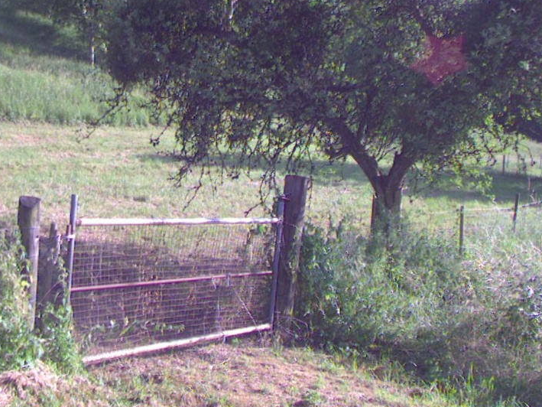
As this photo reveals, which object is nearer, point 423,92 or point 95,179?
point 423,92

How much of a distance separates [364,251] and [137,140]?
64.3 ft

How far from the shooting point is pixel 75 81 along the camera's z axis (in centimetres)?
3386

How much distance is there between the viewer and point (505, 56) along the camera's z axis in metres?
9.84

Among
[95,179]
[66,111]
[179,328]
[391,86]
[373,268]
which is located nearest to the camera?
[179,328]

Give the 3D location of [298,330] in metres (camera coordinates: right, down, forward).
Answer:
(0.27, 1.32, 8.51)

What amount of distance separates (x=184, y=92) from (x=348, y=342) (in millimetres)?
5294

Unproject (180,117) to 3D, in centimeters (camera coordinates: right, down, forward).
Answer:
(-138, -127, 1168)

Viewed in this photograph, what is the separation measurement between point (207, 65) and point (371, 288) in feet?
18.8

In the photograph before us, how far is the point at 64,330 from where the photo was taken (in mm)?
7257

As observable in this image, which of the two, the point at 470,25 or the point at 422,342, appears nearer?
the point at 422,342

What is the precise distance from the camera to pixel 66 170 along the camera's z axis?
20165 mm

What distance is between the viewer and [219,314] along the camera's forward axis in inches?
295

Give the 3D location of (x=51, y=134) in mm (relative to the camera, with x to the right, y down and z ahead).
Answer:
(-7740, -2416, 26295)

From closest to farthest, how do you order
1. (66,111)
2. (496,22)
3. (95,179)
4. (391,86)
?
(496,22)
(391,86)
(95,179)
(66,111)

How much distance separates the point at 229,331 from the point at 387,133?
20.2 feet

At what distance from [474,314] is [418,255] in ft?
5.50

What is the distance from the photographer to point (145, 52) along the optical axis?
1156 centimetres

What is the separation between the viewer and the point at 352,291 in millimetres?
8940

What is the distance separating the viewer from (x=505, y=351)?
774 centimetres

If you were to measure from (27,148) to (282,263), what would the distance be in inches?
623

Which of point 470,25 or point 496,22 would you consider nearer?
point 496,22

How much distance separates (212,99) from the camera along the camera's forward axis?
35.5ft
